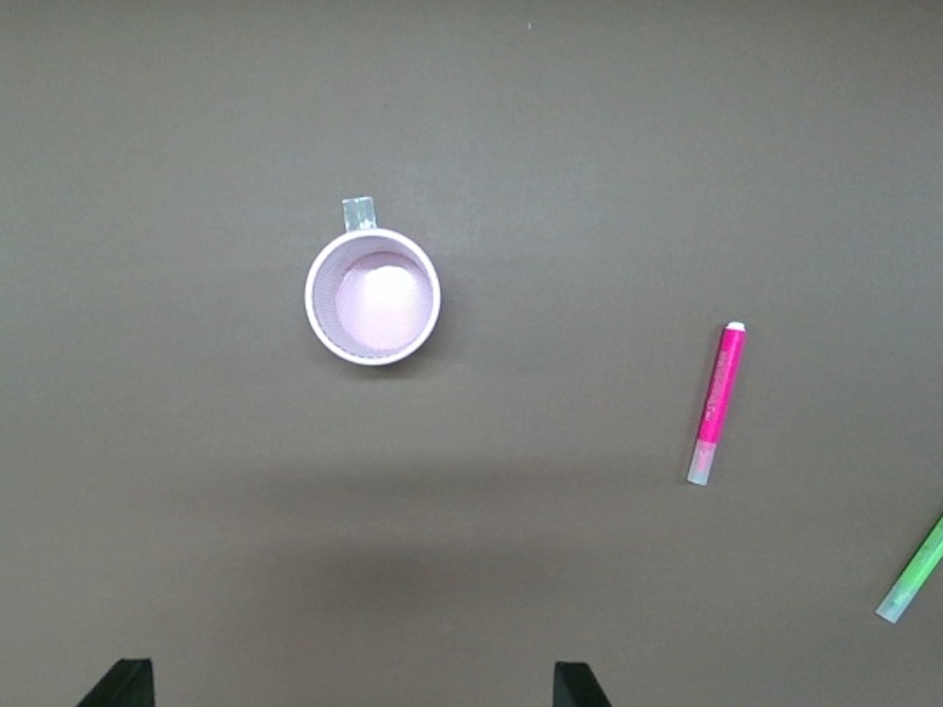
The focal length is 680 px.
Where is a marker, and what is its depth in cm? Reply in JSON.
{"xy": [725, 374], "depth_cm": 52.7}
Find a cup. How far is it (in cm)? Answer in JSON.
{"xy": [371, 295], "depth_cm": 53.5}
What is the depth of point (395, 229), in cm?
53.2
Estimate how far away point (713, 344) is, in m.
0.535
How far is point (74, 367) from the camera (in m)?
0.562
